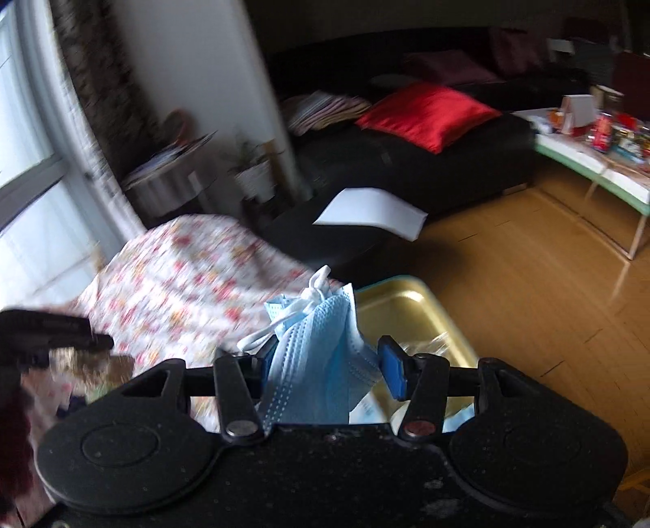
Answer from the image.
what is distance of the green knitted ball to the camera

not in frame

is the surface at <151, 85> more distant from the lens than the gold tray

yes

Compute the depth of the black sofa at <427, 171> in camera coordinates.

93 cm

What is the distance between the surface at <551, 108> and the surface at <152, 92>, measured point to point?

197 cm

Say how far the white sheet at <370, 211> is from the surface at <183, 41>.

94 cm

